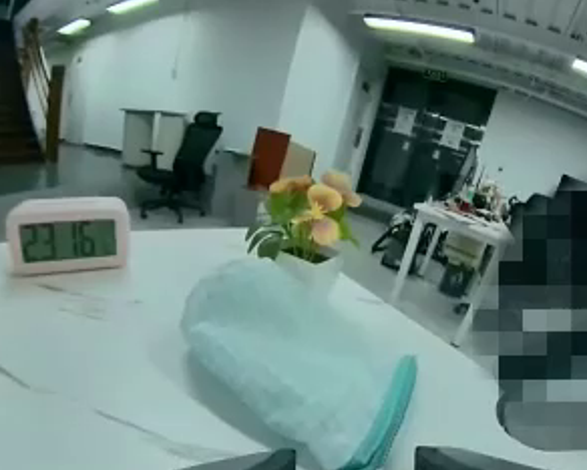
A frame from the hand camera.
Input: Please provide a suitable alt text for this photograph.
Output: A marble-patterned white table in an office holds several small items, with furniture in the background.
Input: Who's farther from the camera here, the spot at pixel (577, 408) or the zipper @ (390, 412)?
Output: the zipper @ (390, 412)
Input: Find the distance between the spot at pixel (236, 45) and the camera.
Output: 3.28 metres
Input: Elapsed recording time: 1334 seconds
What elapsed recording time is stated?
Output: The stated elapsed recording time is 1334 seconds.
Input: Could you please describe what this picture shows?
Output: The picture shows a pale blue pouch, a potted plant with orange flowers and a digital clock on a white table in an office, with a black chair and a cluttered desk behind them.
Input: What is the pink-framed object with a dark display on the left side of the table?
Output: A digital clock
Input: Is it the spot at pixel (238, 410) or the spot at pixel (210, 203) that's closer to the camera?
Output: the spot at pixel (238, 410)
